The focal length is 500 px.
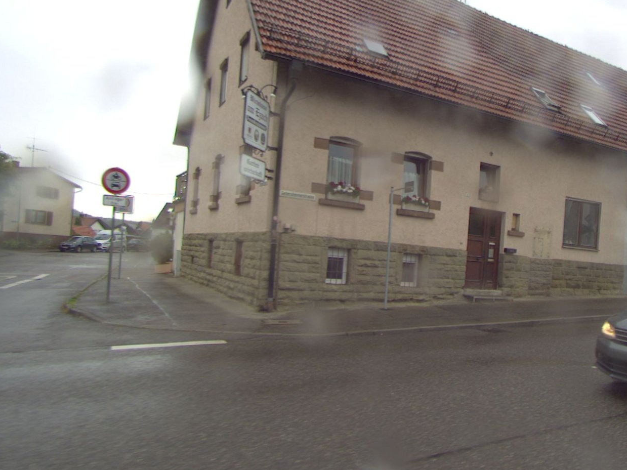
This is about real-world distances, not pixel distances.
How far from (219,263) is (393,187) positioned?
5.16 m

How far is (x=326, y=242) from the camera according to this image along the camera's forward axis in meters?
11.7

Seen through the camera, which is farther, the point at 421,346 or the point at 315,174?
the point at 421,346

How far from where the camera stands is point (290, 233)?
11.3 metres

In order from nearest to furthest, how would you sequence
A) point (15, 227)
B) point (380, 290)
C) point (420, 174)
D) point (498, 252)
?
point (380, 290)
point (420, 174)
point (498, 252)
point (15, 227)

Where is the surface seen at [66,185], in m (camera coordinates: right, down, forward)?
(-25.95, -4.98, 56.66)

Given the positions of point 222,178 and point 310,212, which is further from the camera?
point 222,178

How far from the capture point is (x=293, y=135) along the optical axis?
11.4m

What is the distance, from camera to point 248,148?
12.5 metres

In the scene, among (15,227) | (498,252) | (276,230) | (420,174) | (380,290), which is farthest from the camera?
(15,227)

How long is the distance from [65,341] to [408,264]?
8.08 m

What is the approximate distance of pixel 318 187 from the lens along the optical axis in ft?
38.3

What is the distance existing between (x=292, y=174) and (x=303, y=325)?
3.61 metres

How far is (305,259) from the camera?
11.5 m

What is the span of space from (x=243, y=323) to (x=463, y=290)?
664 cm

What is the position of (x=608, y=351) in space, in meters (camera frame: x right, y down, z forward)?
(3.00, 1.14, 4.75)

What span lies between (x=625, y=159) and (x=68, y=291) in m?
18.1

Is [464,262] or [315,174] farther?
[464,262]

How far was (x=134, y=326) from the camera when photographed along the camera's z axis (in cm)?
923

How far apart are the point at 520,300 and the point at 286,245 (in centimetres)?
666

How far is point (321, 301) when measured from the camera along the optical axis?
1164 centimetres

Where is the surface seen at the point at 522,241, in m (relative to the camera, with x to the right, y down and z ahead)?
(6.25, 0.18, 14.31)

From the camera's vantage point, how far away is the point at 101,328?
894 centimetres
